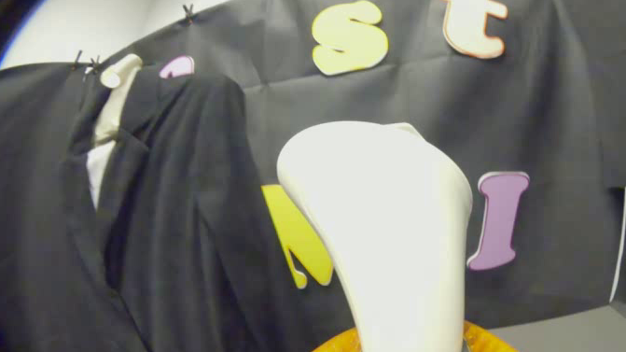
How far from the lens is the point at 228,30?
2.662 ft

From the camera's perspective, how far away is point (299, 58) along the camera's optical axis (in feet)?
2.43

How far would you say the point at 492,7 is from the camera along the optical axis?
58.8 centimetres

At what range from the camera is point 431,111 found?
2.134 feet

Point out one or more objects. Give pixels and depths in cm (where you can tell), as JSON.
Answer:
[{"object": "dark jacket", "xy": [176, 235], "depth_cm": 32.3}, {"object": "garment steamer", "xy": [396, 254]}]

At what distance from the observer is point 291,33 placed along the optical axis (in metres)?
0.75

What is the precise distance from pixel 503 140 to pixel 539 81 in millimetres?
215

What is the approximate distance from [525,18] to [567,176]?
1.699 feet

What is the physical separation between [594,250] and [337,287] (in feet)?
2.30

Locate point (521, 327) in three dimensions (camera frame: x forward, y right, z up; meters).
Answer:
(0.377, 0.346, -0.305)

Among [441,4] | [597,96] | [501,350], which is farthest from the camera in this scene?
[441,4]

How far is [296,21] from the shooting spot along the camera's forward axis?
74.8cm

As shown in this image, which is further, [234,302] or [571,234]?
[571,234]

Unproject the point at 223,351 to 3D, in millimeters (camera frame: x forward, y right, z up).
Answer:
(304, -130, -227)

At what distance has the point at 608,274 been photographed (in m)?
0.49

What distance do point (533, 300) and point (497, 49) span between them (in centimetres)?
78.0

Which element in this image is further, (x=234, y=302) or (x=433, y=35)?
(x=433, y=35)

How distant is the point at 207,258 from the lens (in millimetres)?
320
